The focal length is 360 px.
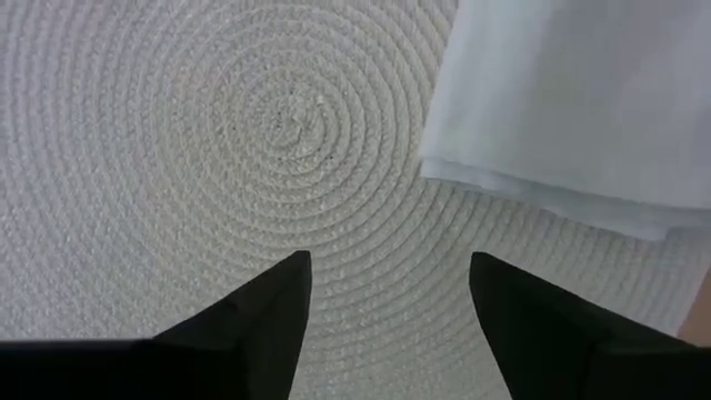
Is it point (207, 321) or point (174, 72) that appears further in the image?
point (174, 72)

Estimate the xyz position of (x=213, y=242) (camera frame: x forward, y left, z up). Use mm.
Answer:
(151, 61, -17)

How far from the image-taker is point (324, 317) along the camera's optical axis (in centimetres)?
15.6

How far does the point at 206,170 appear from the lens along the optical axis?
5.84 inches

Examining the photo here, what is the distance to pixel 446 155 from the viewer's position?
0.148 meters

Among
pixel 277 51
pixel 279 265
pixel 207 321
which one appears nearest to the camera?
pixel 207 321

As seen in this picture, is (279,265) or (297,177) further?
(297,177)

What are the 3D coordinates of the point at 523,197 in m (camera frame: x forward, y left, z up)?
(0.152, -0.070, 0.003)

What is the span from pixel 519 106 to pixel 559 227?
0.179 ft

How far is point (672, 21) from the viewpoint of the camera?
0.471 ft

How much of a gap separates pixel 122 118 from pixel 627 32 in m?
0.208

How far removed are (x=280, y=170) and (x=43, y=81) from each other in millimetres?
101

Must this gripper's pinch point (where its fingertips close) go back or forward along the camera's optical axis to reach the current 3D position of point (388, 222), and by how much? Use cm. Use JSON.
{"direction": "forward", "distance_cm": 4.2}

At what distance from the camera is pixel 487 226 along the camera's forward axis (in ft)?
0.502

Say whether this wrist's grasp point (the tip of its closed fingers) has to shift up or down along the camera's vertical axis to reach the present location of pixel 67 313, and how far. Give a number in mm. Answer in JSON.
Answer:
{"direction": "down", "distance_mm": 29}

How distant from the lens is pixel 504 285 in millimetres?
85

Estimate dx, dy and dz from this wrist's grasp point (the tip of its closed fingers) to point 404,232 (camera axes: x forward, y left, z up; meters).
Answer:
(0.043, -0.009, 0.007)

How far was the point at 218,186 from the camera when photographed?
14.8 cm

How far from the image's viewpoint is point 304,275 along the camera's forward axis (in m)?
0.095

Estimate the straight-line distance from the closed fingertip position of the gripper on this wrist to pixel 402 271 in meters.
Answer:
0.047

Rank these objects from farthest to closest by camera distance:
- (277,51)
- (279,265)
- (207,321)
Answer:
1. (277,51)
2. (279,265)
3. (207,321)

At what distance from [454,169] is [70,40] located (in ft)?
0.533

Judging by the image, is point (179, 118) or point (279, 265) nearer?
point (279, 265)

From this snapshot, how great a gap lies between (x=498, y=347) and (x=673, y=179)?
5.05 inches

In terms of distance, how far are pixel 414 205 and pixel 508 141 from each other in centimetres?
4.7

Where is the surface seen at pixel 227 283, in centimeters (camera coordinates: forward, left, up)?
(15.3, 5.6, -3.4)

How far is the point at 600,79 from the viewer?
0.147 metres
